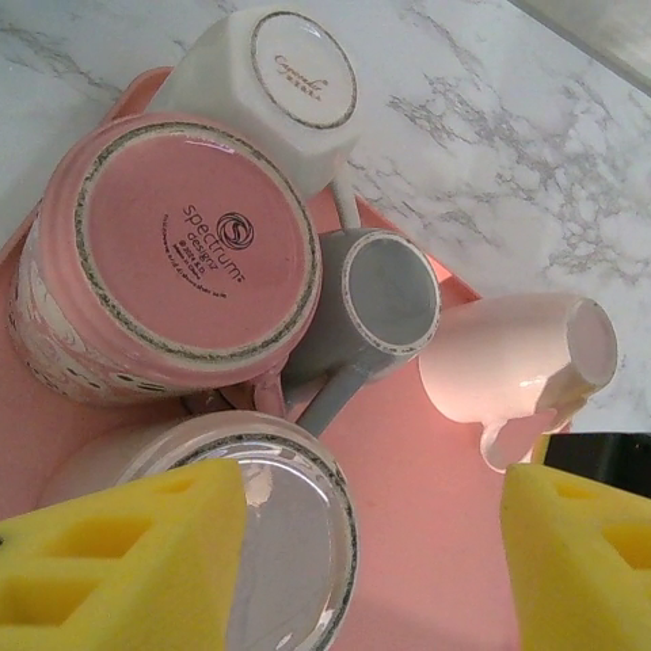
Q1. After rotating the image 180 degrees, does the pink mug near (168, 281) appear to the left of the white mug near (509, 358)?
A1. no

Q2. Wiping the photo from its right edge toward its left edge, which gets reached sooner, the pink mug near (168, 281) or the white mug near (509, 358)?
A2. the white mug

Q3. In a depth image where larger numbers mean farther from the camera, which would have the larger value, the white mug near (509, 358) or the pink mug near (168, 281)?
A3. the white mug

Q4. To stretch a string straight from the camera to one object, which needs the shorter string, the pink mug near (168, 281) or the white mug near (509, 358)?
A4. the pink mug

